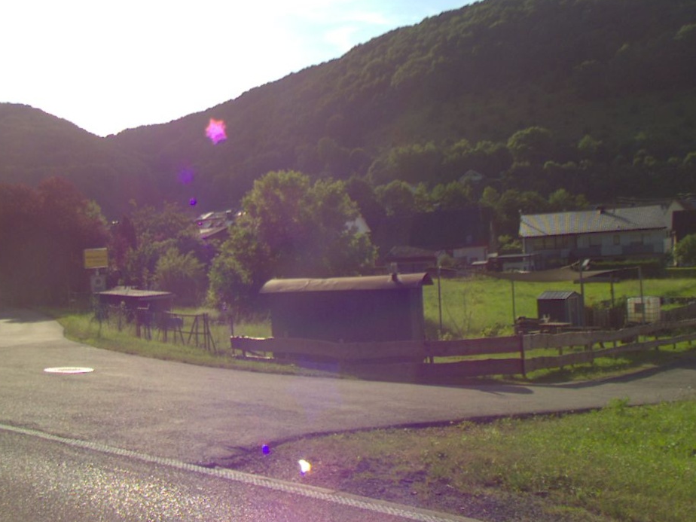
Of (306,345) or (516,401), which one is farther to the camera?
(306,345)

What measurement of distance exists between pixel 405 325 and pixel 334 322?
1568 millimetres

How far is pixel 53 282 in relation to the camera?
50813 millimetres

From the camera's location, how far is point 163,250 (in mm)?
71686

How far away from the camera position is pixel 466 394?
12589 millimetres

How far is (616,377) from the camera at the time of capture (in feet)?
60.5

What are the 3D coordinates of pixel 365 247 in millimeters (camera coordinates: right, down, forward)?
(879, -744, 43893)

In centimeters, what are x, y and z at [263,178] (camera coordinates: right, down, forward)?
(-512, -484, 4506)

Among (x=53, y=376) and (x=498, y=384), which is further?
(x=498, y=384)

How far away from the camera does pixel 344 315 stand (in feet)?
56.5

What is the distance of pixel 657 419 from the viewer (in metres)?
9.98

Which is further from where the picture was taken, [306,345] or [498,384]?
[306,345]

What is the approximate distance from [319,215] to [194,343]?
23300mm

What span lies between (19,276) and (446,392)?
4675 centimetres

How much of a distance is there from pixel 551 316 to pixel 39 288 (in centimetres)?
3591

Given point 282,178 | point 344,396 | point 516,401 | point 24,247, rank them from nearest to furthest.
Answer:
point 344,396
point 516,401
point 282,178
point 24,247

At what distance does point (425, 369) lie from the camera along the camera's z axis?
16208mm

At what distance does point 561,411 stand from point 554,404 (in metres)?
0.75

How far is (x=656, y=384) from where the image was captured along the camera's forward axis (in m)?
16.8

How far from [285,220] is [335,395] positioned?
34.1 meters

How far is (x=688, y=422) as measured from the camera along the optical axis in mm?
9718

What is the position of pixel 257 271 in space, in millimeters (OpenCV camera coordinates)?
(-5100, 581, 42289)

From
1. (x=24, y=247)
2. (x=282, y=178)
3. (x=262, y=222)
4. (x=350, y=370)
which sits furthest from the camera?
(x=24, y=247)
